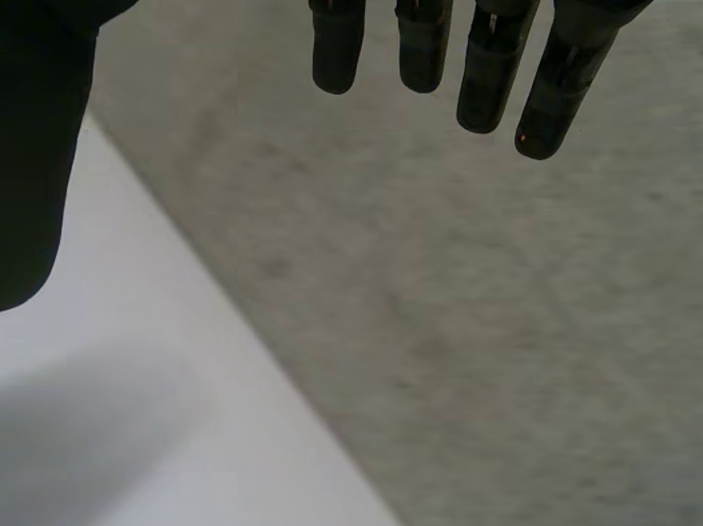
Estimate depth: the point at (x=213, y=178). The point at (x=213, y=178) sits about 25.0 in away.
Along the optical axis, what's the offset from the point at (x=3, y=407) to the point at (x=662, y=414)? Approximately 12.0 in.
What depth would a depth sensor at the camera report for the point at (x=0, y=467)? I'd estimate 10.1 in.
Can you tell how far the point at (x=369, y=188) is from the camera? About 24.0 in from the camera.
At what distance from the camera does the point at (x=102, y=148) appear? It's roughly 24.1 in from the lens.
